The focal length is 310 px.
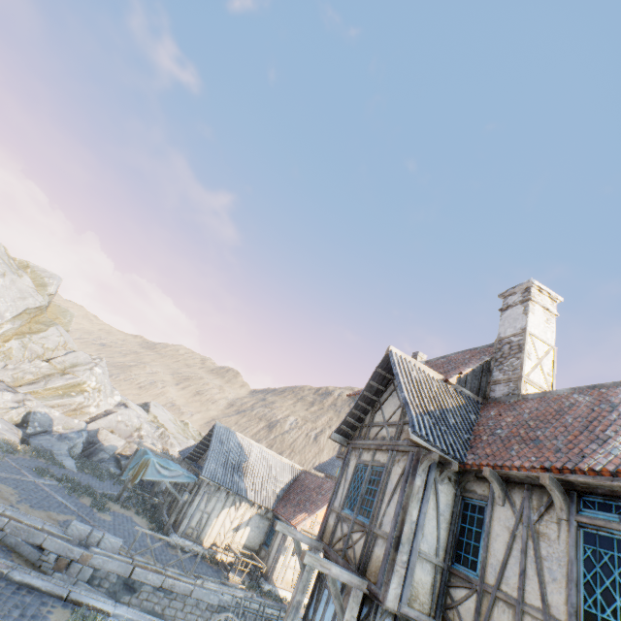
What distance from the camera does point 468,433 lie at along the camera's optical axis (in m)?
8.34

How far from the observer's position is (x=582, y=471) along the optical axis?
4.82 m

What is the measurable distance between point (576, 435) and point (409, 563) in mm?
4138

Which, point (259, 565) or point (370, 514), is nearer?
point (370, 514)

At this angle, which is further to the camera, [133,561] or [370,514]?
[133,561]

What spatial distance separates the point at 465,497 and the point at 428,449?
1324 millimetres

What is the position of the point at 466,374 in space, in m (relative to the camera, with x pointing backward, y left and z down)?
(-11.10, -5.57, 2.27)

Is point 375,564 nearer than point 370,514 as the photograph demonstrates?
Yes

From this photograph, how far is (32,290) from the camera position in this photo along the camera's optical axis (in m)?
29.5

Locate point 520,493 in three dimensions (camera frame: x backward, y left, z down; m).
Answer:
(-5.90, -3.99, 3.47)

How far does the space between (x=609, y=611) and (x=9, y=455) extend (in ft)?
82.5

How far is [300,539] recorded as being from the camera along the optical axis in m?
8.66

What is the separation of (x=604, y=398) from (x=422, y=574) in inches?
218

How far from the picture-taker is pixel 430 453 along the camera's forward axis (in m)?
6.97

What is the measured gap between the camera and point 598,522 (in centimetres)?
463

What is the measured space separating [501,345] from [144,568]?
1651cm

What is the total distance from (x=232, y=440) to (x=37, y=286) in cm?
2616

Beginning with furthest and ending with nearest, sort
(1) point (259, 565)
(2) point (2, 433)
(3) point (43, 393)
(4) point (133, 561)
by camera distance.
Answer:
(3) point (43, 393) → (2) point (2, 433) → (1) point (259, 565) → (4) point (133, 561)

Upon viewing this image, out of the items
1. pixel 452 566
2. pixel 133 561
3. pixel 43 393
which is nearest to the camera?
pixel 452 566

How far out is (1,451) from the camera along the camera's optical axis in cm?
1744

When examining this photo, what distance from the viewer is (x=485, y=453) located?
22.3ft

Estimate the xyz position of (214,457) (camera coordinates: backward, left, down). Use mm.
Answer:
(-19328, 5949, 9151)

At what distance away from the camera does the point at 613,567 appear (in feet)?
14.0
